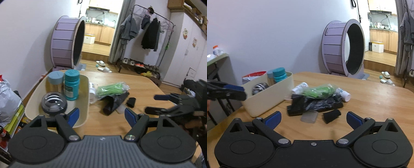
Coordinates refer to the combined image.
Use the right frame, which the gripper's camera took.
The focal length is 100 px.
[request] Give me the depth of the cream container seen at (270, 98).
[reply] 0.281 m
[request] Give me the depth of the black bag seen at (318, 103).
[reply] 0.257 m
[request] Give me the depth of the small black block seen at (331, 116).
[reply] 0.226 m
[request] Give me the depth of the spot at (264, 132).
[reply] 0.068 m
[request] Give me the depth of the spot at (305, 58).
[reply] 1.187 m
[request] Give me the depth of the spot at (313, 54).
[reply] 1.252 m
